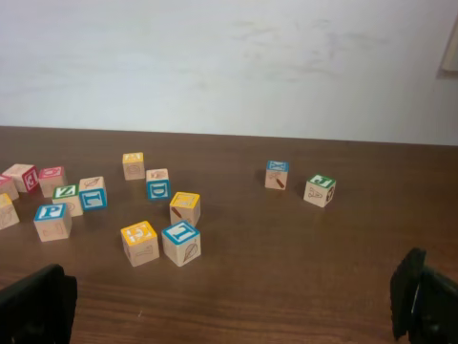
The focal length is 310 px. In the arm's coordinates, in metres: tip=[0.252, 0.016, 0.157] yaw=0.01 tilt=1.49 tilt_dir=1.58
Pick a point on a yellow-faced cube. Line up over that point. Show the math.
Yellow-faced cube: pixel (138, 235)
Spot straight below the gripper: below the image
Error right in the image ≈ -0.085 m
Error up in the image ≈ 0.184 m
Image right, in the arm's axes = (cos(yaw), sin(yaw)) = (cos(0.01), sin(0.01)) = (1.000, 0.010)
Image up, in the arm's axes = (-sin(yaw), cos(yaw)) = (-0.010, 1.000)
Move = error right · image right + error up · image up = -0.085 · (1.000, 0.010) + 0.184 · (-0.010, 1.000) = (-0.087, 0.183) m
New position = tip + move = (0.252, 0.016) + (-0.087, 0.183) = (0.165, 0.199) m
Length of the move = √((-0.087)² + 0.183²) = 0.203 m
Lined up to begin with (within 0.02 m)? 0.203 ≥ 0.02, so no
